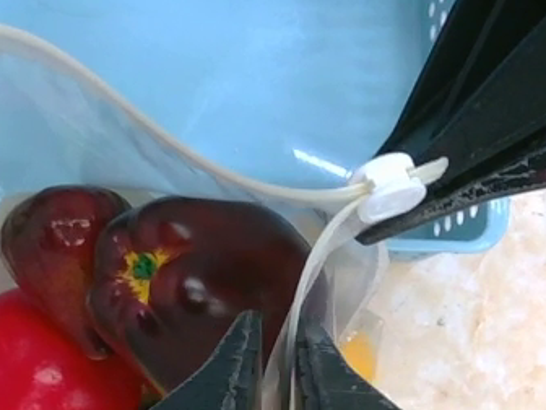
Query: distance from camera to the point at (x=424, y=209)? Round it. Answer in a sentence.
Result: The camera is 6 inches from the point at (x=424, y=209).
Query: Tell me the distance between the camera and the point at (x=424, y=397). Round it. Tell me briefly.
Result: Somewhere near 14 inches.
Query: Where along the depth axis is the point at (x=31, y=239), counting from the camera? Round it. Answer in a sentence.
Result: I'd say 9 inches.
